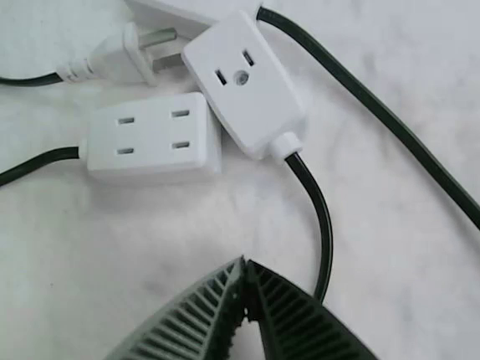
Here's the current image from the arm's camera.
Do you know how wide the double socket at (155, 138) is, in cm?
3.0 centimeters
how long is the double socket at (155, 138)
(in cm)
5.0 centimeters
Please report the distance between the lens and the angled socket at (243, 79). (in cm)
13.7 centimeters
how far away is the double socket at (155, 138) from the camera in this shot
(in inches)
5.4 inches
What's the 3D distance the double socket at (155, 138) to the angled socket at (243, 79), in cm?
3.8 centimeters
